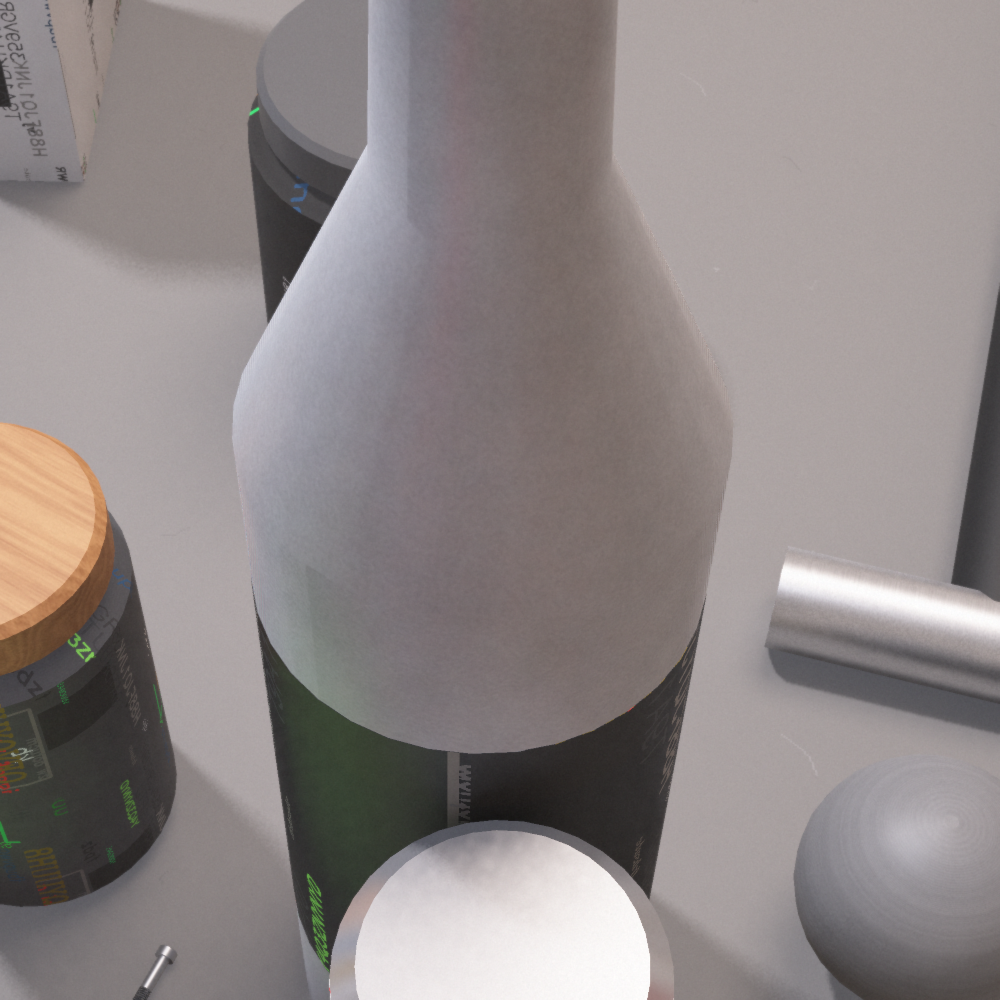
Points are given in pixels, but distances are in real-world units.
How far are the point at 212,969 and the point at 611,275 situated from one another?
24.0 centimetres

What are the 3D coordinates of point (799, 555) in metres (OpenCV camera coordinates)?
(0.075, 0.014, 0.470)

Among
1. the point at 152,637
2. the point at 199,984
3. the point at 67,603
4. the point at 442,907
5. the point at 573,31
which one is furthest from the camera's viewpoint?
the point at 152,637

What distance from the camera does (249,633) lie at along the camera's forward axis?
48.2cm

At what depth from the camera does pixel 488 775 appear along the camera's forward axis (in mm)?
294

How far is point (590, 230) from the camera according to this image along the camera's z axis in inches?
9.43

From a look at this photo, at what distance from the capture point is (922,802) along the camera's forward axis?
392mm

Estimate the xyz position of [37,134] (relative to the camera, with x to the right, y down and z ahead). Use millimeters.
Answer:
(-141, -112, 571)

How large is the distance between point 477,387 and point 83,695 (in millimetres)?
164

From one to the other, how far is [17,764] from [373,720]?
12.2 centimetres

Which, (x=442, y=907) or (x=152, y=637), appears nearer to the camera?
(x=442, y=907)

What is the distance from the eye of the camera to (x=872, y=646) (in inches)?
18.18

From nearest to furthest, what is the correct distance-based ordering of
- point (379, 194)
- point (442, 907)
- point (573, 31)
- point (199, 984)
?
point (573, 31) < point (379, 194) < point (442, 907) < point (199, 984)

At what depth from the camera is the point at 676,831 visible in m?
0.45

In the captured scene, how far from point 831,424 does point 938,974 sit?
188mm

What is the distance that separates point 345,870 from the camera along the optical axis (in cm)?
33.6

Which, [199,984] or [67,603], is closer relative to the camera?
[67,603]

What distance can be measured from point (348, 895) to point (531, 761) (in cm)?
6.8

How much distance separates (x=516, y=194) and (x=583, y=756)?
0.10 metres

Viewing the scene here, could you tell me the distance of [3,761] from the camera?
378 mm

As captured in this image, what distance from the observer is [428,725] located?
0.931 feet

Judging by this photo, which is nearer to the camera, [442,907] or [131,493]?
[442,907]

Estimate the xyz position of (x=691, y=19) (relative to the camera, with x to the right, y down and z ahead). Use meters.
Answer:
(0.066, -0.166, 0.646)
